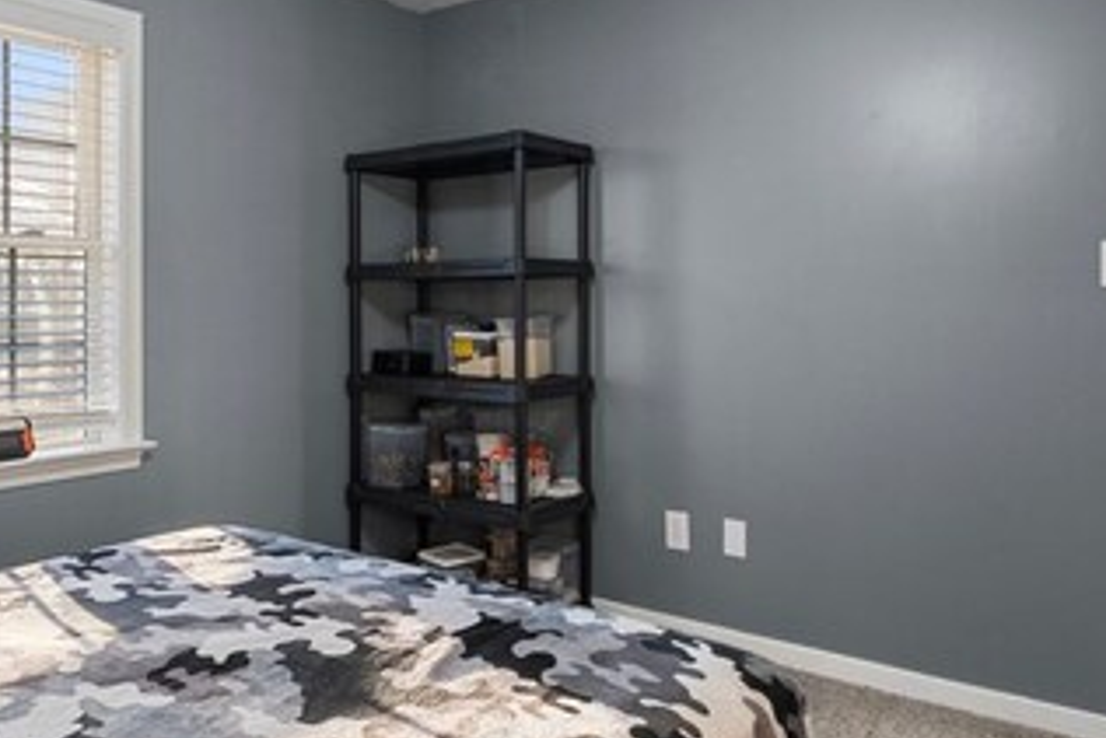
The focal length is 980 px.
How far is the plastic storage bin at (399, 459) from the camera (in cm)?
371.5
